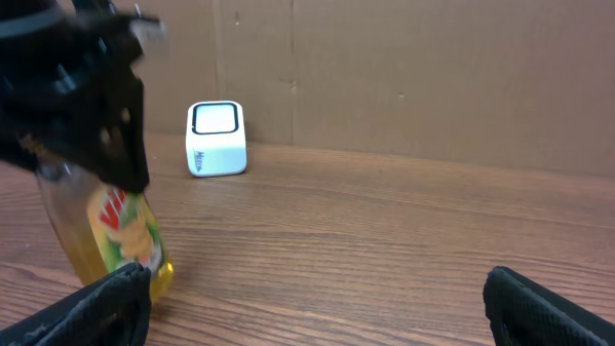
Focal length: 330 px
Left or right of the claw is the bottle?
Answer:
left
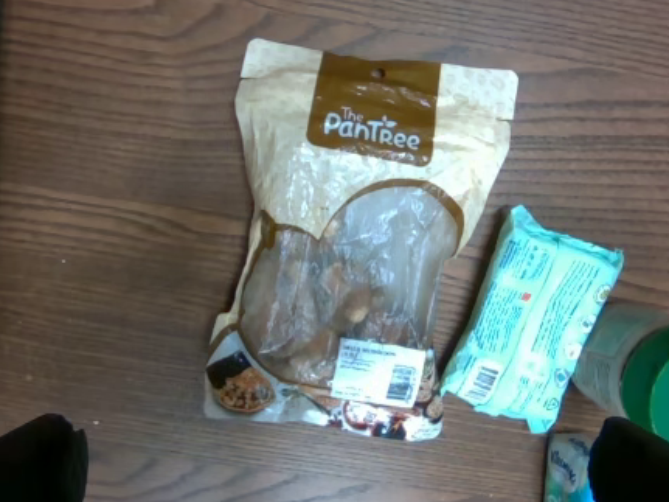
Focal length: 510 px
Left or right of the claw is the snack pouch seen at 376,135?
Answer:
right
